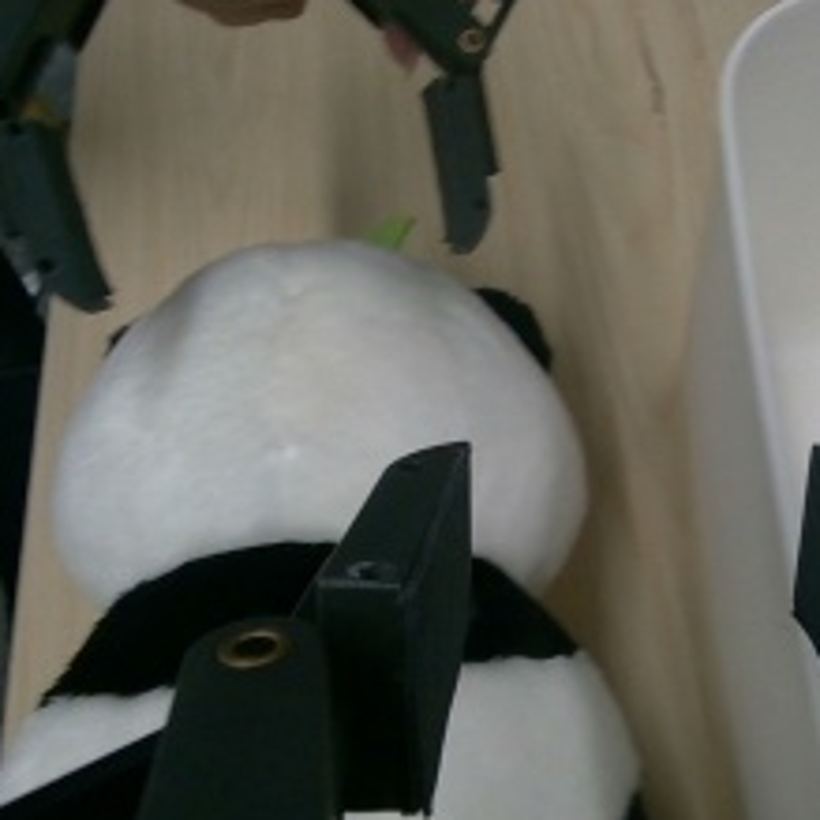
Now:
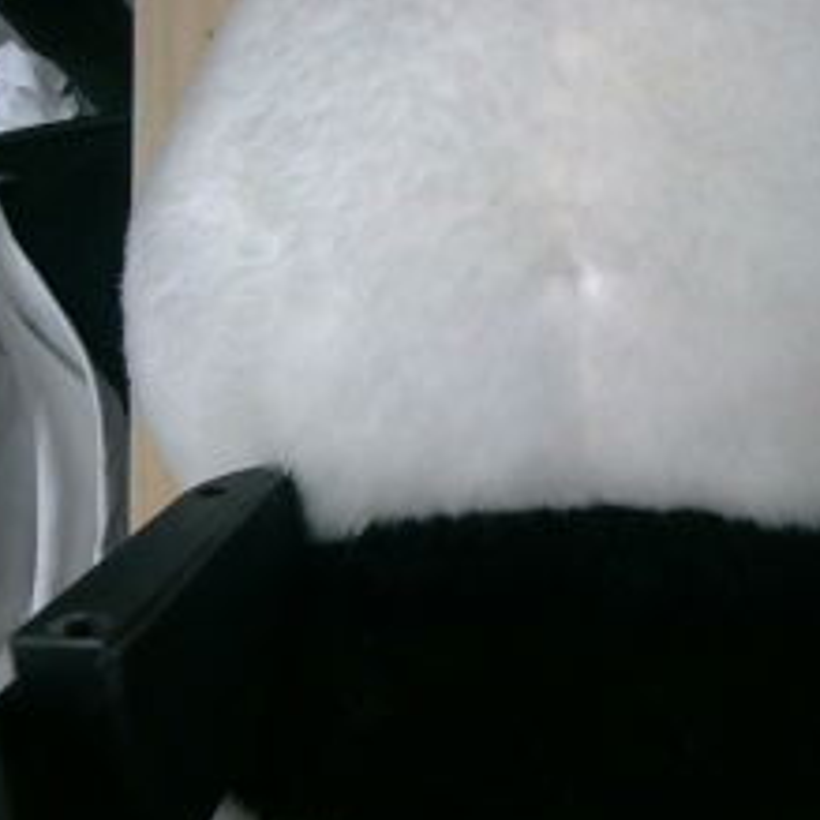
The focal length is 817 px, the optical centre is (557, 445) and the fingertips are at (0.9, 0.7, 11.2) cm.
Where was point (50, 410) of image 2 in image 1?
out of view
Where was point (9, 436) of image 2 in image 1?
out of view
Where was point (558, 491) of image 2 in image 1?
[270, 536]
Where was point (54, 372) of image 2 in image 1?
out of view
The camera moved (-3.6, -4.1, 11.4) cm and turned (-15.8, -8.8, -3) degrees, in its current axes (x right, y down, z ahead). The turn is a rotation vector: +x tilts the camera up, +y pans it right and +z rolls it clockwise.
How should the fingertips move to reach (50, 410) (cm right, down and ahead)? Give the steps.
Match in image 1: out of view, so can't triangulate
Depth by eye ~ 28.2 cm
Right of the camera ~ -17.7 cm
Down from the camera ~ -1.2 cm
From the fingertips = (right, down, depth) - fingertips = (-17.7, -1.2, 28.2) - (0.9, 0.7, 11.2) = (-18.6, -1.9, 17.0) cm
Between the fingers? no
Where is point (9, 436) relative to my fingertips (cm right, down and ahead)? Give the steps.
Match in image 1: out of view, so can't triangulate
Depth by eye ~ 27.2 cm
Right of the camera ~ -18.4 cm
Down from the camera ~ -0.3 cm
From the fingertips = (right, down, depth) - fingertips = (-18.4, -0.3, 27.2) - (0.9, 0.7, 11.2) = (-19.3, -1.0, 16.0) cm
Between the fingers? no
